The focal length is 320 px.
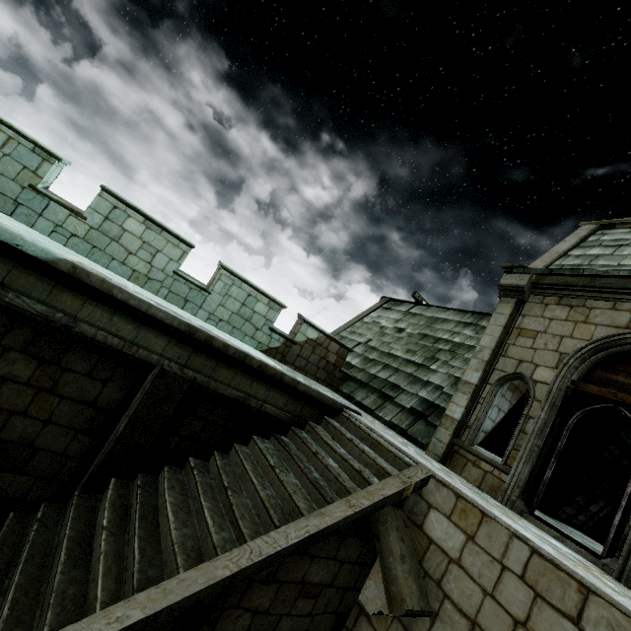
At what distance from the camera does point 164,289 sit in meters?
8.27

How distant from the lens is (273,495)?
4.70 m

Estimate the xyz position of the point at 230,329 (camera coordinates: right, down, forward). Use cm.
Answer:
(-251, 42, 929)

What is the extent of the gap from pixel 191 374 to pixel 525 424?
6.33m

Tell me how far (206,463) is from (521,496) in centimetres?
571

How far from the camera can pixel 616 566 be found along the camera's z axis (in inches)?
177

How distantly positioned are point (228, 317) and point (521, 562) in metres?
7.93

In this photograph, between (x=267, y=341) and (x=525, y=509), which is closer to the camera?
(x=525, y=509)

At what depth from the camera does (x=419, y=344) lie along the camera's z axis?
12.1m

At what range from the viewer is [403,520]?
4.59 meters

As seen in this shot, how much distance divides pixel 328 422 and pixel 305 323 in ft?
14.7

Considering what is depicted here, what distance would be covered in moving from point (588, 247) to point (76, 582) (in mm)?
12007

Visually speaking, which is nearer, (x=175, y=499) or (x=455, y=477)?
(x=175, y=499)

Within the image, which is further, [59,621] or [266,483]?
[266,483]

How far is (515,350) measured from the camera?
7.02 meters

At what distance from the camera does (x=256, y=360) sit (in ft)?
18.5

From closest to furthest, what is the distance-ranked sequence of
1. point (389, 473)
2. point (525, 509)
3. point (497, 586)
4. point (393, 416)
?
point (497, 586) < point (389, 473) < point (525, 509) < point (393, 416)

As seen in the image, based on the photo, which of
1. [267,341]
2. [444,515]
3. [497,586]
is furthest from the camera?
[267,341]

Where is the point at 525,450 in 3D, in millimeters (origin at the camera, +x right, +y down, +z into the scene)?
(3951, 2526, 5922)

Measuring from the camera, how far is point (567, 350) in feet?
20.6

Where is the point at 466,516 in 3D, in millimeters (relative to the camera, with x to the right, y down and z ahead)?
(1982, 2628, 4133)

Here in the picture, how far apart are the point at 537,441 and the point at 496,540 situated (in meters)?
2.89

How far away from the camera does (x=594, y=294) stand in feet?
20.9
